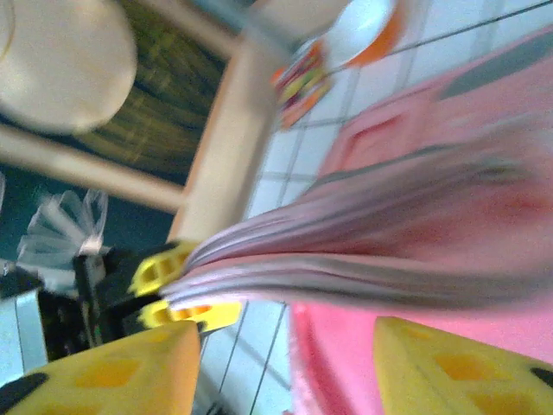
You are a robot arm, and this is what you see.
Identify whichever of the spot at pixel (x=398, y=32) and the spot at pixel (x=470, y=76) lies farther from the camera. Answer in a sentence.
Seen from the camera, of the spot at pixel (x=398, y=32) and the spot at pixel (x=470, y=76) the further one is the spot at pixel (x=398, y=32).
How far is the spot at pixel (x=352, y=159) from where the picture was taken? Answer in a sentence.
The spot at pixel (x=352, y=159) sits 0.407 metres from the camera.
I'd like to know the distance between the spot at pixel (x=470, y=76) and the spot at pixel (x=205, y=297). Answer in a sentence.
Measured in 3D, the distance from the spot at pixel (x=470, y=76) to the spot at pixel (x=205, y=297) is 0.321 metres.
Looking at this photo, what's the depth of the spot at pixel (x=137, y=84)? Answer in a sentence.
Seen from the camera, the spot at pixel (x=137, y=84) lies at a depth of 0.644 metres.
